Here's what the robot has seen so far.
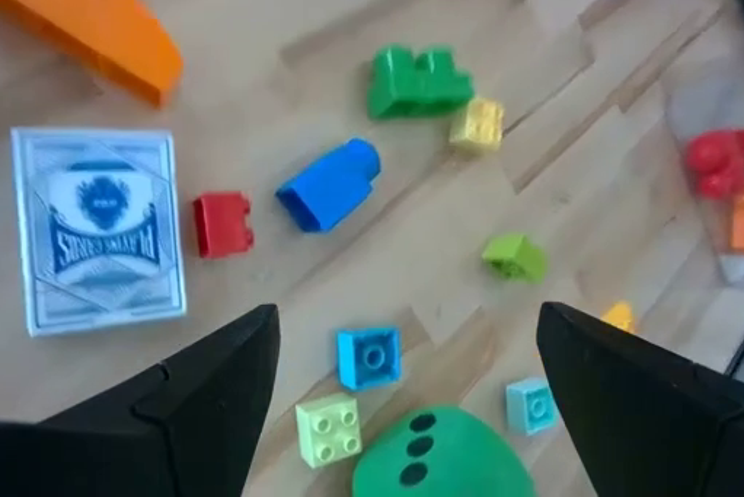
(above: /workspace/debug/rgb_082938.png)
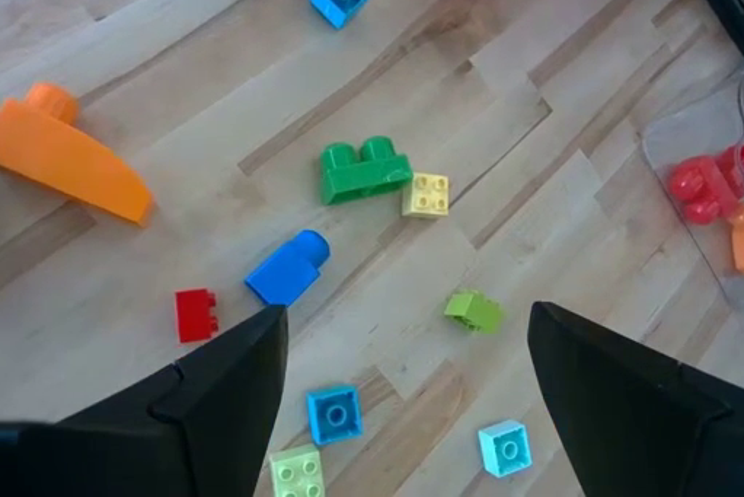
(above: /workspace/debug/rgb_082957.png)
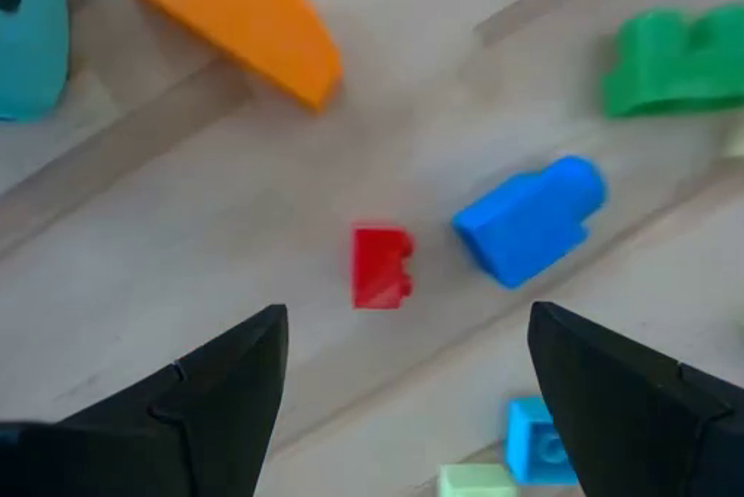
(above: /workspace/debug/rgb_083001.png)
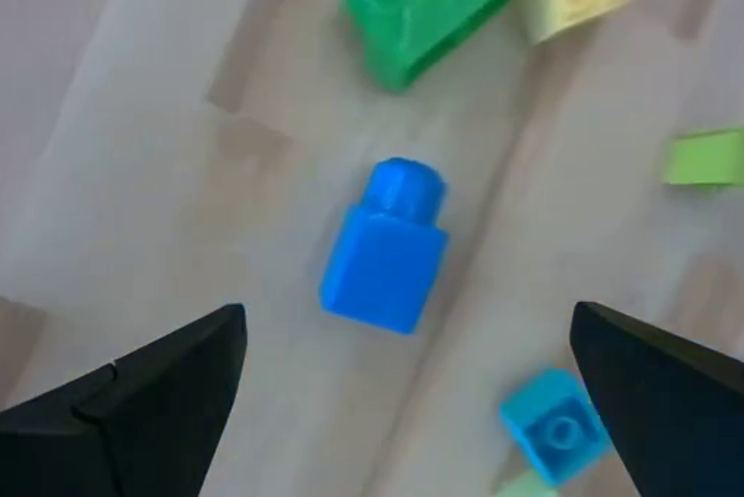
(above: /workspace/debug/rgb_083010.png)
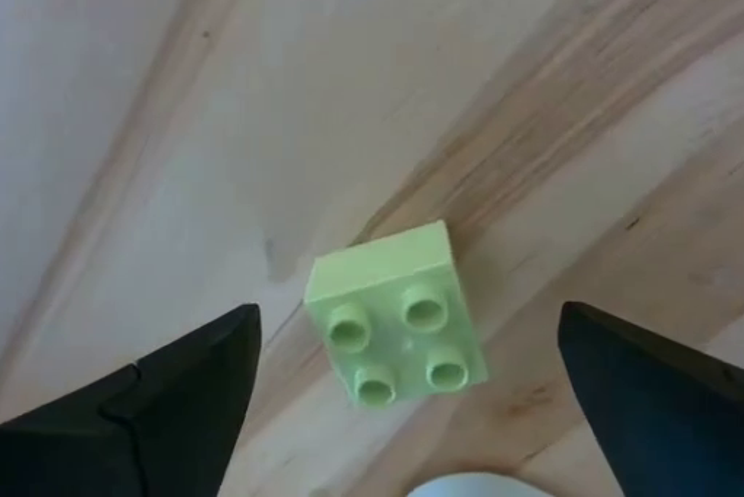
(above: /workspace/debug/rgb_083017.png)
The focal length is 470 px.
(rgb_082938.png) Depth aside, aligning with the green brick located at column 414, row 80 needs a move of 0.016m right and 0.048m up.
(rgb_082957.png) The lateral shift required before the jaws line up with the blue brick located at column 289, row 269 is 0.065m left.
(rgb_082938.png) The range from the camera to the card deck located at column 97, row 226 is 0.218m.
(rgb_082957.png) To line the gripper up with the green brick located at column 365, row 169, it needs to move 0.014m left.
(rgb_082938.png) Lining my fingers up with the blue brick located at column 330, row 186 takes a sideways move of 0.032m left.
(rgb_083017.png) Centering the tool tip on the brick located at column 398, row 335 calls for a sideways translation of 0.004m left.
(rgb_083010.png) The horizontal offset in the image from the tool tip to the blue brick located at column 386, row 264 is 0.005m left.
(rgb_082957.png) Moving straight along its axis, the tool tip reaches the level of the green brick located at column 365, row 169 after 0.241m.
